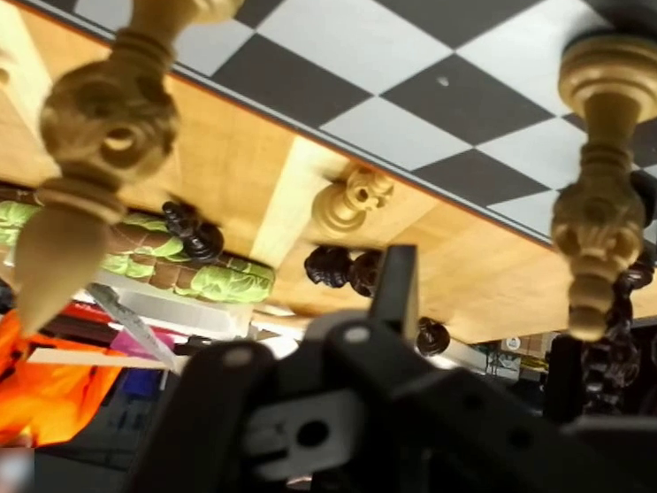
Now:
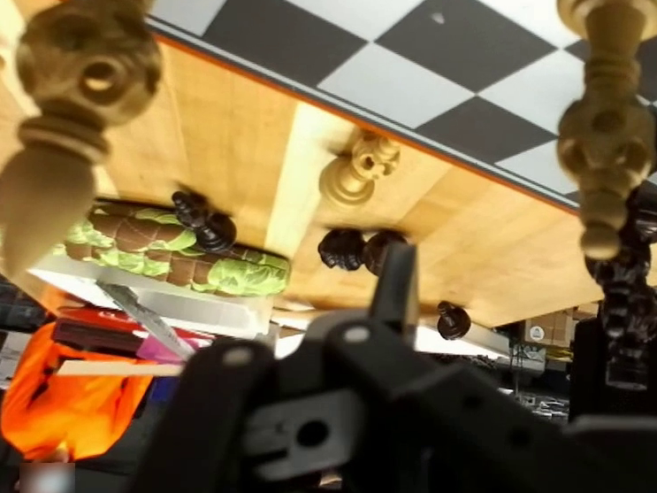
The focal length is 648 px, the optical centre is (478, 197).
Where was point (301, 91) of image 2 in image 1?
[303, 130]
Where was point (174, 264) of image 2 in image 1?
[159, 268]
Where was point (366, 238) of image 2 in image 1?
[353, 257]
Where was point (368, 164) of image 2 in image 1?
[362, 195]
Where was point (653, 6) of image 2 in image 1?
[649, 97]
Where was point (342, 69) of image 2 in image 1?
[345, 115]
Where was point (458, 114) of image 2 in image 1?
[454, 162]
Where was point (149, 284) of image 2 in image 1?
[131, 285]
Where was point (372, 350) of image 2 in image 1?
on the gripper
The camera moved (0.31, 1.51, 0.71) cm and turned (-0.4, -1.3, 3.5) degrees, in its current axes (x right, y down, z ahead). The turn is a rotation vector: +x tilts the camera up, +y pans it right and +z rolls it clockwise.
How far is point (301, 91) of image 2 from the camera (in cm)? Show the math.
In image 1: (303, 130)
Lens distortion: small
Corrected for the turn = (303, 130) rotated by (0.4, 1.3, -3.5) degrees = (315, 136)
Disparity in y = 136 - 91 = 45 px
Pixels from centre = 136 - 197 = -61 px
Depth = (focal length · move down - pixels from centre · move ahead) / disparity = (648 · 1.51 - (-61) · 0.71) / 45 = (978.48 - (-43.31)) / 45 = 1021.79 / 45 = 22.7 cm
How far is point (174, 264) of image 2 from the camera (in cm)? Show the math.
In image 1: (159, 268)
Lens distortion: small
Corrected for the turn = (159, 268) rotated by (0.4, 1.3, -3.5) degrees = (182, 281)
Disparity in y = 281 - 264 = 17 px
Pixels from centre = 281 - 197 = 84 px
Depth = (focal length · move down - pixels from centre · move ahead) / disparity = (648 · 1.51 - 84 · 0.71) / 17 = (978.48 - 59.64) / 17 = 918.84 / 17 = 54.0 cm
